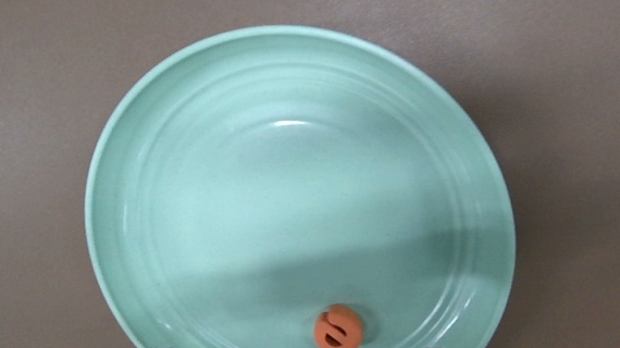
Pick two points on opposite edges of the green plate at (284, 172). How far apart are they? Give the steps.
Actual size ~ 19.2 cm
Edges: (86, 228), (513, 228)
Apparent size = 513 - 86 = 427 px
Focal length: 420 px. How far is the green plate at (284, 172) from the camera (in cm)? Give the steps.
Distance = focal length * actual size / apparent size = 420 * 19.2 / 427 = 18.9 cm
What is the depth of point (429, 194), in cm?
19.3
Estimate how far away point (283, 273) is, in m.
0.217
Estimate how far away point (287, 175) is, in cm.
20.1
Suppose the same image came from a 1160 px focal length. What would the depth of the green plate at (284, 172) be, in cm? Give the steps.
Distance = focal length * actual size / apparent size = 1160 * 19.2 / 427 = 52.2 cm
